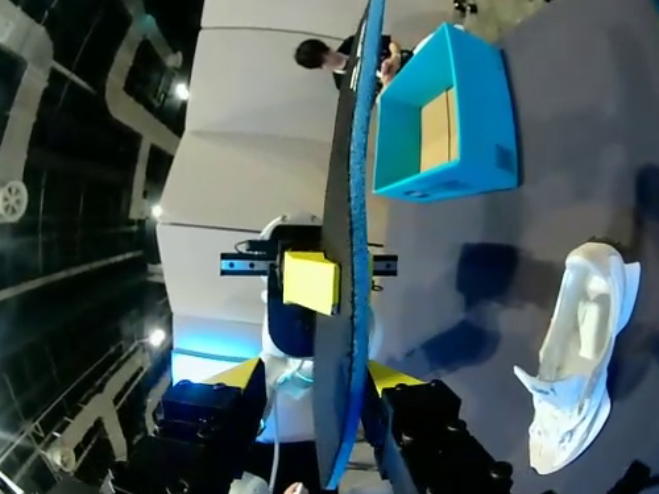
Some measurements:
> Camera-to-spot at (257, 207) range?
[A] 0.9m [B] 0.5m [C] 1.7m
[C] 1.7m
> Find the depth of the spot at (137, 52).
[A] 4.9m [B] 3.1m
[B] 3.1m
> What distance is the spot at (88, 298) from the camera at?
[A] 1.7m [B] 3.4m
[B] 3.4m
